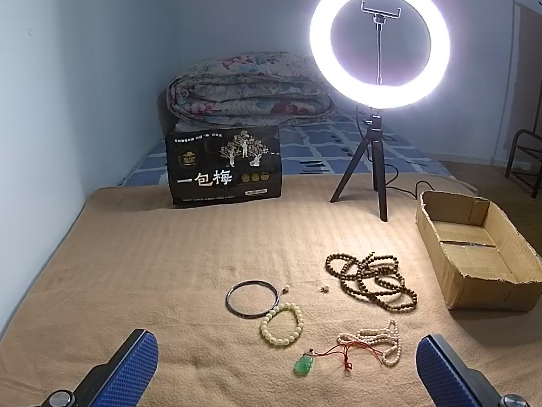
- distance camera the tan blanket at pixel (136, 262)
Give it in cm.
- Close to 47.2 centimetres.
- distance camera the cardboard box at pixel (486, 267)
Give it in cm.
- Close to 44.7 centimetres.
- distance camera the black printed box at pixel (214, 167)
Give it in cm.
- Close to 60.4 centimetres.
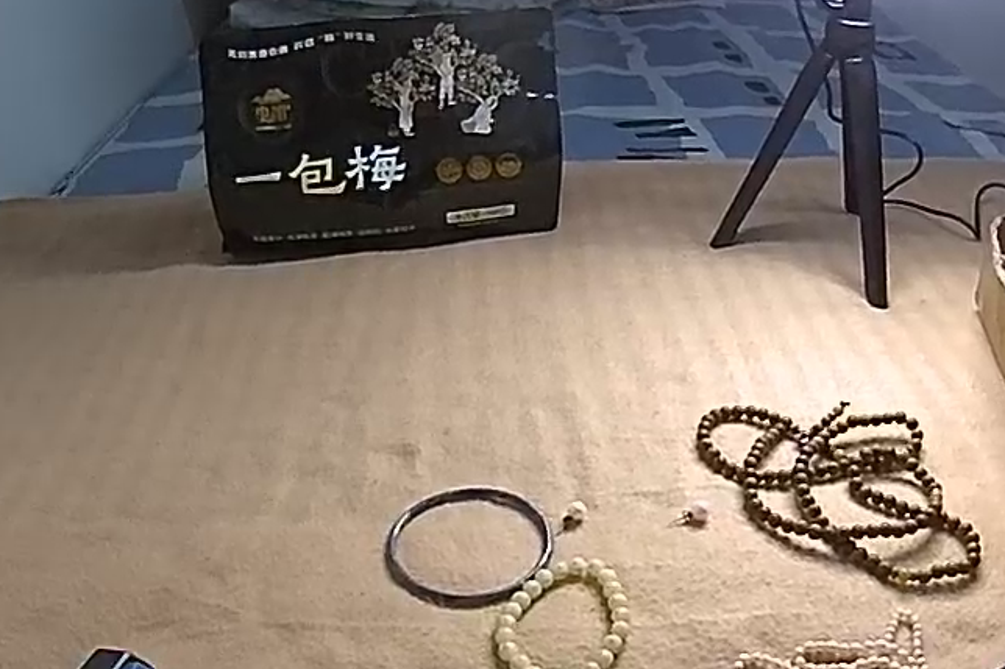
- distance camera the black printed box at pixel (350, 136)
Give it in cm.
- Close to 59.9 centimetres.
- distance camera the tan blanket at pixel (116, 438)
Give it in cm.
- Close to 46.4 centimetres.
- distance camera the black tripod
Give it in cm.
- Close to 55.4 centimetres.
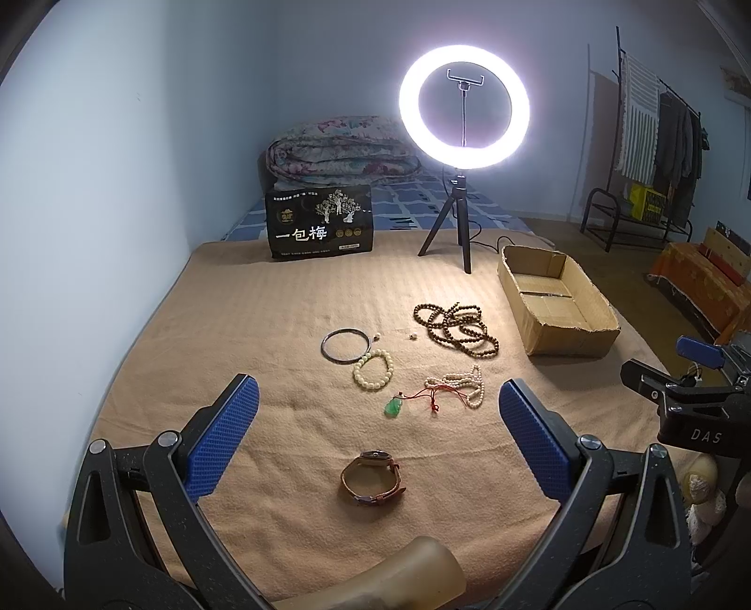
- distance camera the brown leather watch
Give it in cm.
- Close to 25.7 centimetres.
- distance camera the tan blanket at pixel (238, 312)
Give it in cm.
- Close to 47.2 centimetres.
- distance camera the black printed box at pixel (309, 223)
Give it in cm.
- Close to 60.3 centimetres.
